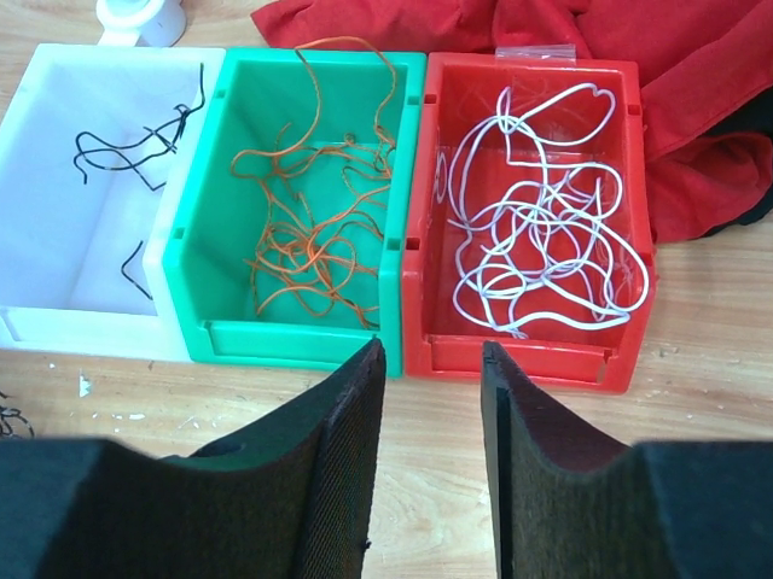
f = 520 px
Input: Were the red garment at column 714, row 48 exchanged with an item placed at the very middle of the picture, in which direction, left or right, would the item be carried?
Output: Right
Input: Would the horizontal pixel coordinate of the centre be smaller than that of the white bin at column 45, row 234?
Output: No
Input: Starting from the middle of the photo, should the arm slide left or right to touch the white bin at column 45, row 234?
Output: Left
